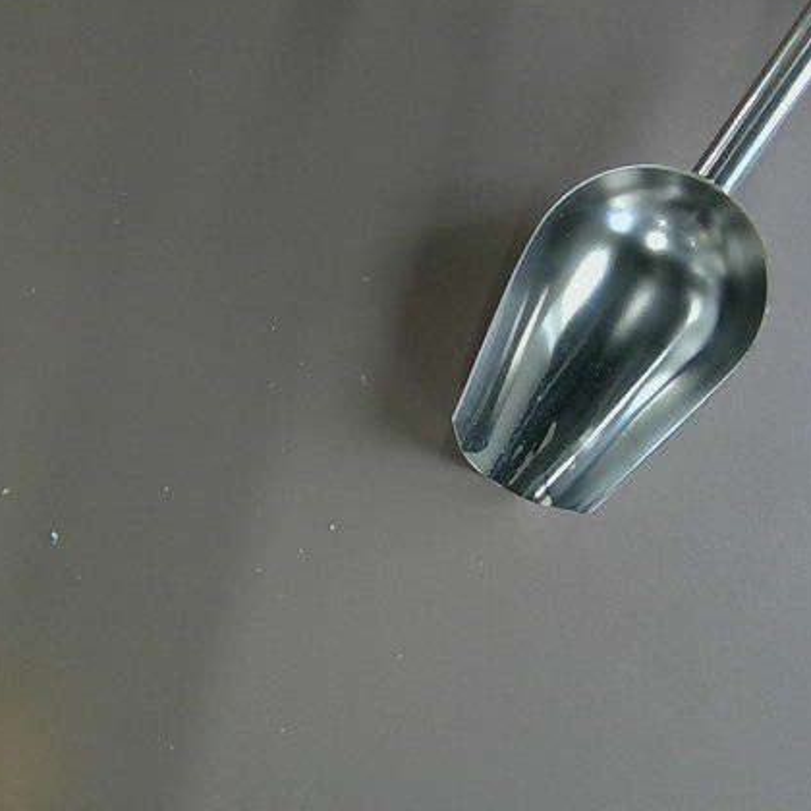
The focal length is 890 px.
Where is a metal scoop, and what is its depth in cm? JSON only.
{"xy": [630, 309], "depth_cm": 36.2}
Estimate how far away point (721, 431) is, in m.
0.387
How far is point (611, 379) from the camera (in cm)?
36.1
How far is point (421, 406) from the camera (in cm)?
37.8
